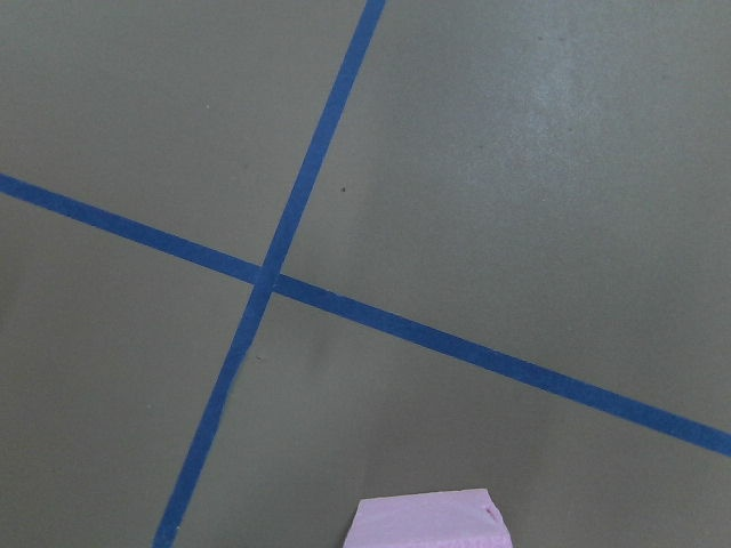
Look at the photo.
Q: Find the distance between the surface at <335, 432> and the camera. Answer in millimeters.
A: 257
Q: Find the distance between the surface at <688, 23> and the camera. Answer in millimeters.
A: 271
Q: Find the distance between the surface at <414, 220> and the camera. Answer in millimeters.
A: 268
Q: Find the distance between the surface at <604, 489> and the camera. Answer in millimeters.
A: 245
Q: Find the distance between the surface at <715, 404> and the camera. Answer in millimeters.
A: 247
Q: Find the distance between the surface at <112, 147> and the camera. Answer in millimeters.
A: 284
